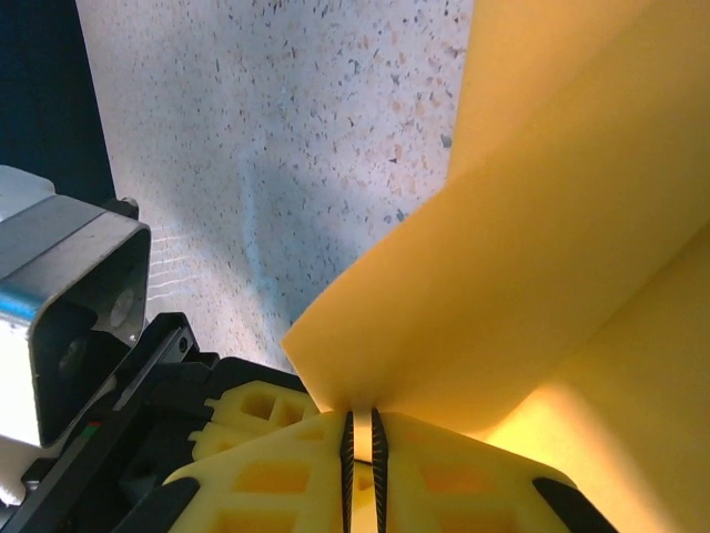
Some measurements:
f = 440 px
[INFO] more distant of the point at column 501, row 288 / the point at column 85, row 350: point at column 85, row 350
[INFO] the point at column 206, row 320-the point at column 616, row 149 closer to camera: point at column 616, row 149
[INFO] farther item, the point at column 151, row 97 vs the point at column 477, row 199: point at column 151, row 97
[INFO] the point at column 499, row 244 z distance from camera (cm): 7
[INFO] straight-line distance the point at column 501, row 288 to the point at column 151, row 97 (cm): 31
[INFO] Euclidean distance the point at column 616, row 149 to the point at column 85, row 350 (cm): 11
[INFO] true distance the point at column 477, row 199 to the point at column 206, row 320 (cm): 29
